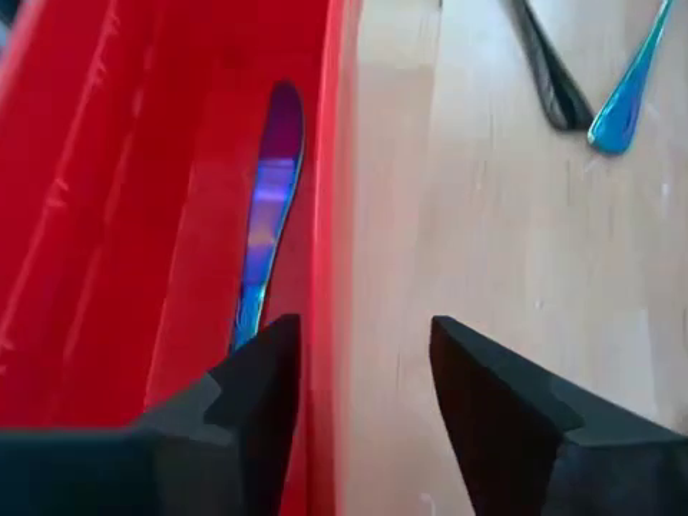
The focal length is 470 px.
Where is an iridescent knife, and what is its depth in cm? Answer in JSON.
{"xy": [284, 131], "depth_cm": 21.7}
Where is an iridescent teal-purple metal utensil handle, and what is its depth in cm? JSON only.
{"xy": [611, 131], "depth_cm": 20.6}
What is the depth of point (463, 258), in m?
0.190
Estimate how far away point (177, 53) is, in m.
0.208
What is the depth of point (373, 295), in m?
0.188
